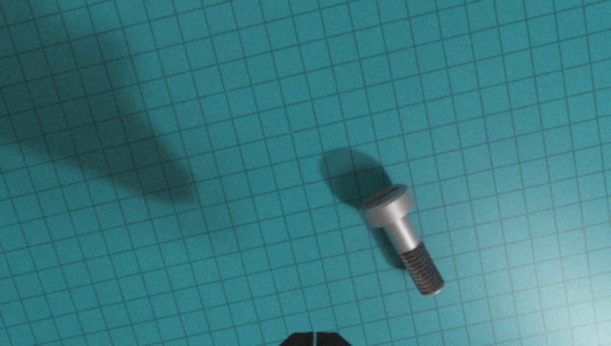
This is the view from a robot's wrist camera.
Camera-to-surface at [354, 71] range (cm)? Return JSON.
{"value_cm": 18.3}
What distance separates the surface at [116, 4] from the camera (cm)? Return JSON.
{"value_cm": 18.0}
What's the depth to the surface at [235, 326] (cm)? Return JSON.
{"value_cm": 20.3}
Could you estimate how far the surface at [44, 36] is from the camera (cm)? Return JSON.
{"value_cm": 18.3}
Estimate the distance that separates the bolt at [403, 234] and the surface at [235, 326]. [cm] Return JSON.
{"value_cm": 9.1}
Quick one: depth of the bolt at [403, 234] (cm)? Return JSON.
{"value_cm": 17.7}
Determine whether the surface at [3, 143] is positioned at a distance of less than 15 cm from the camera. Return JSON.
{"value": false}
Measure the surface at [44, 36] to the surface at [116, 4], straight line. [cm] Return JSON.
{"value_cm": 3.4}
